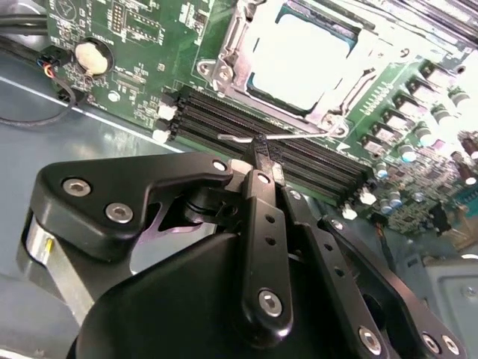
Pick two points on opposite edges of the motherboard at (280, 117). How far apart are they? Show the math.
Actual size ~ 22.0 cm
Endpoints: (122, 117), (464, 117)
Size in the image = 464 - 122 = 342 px
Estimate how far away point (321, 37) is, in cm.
14.8
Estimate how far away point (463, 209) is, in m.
0.21
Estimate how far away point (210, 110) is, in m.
0.20
